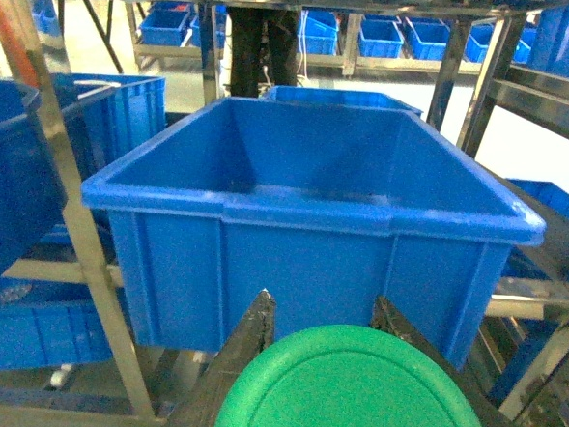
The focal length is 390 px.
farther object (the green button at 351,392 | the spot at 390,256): The spot at 390,256.
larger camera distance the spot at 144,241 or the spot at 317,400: The spot at 144,241.
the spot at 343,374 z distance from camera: 7cm.
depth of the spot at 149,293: 34cm.
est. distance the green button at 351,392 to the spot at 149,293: 31cm.
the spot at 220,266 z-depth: 31cm.
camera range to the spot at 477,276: 30cm.
